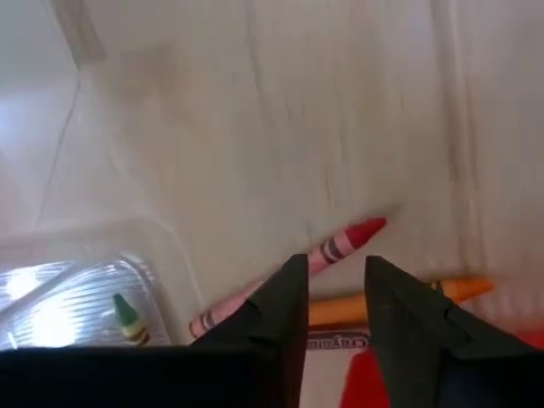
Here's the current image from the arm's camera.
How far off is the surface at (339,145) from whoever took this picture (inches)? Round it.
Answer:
5 in
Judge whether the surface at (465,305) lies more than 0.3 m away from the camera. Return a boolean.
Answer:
False
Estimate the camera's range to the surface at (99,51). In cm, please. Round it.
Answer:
13 cm
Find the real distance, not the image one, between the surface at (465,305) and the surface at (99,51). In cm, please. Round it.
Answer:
16 cm
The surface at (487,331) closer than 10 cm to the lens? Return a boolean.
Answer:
True
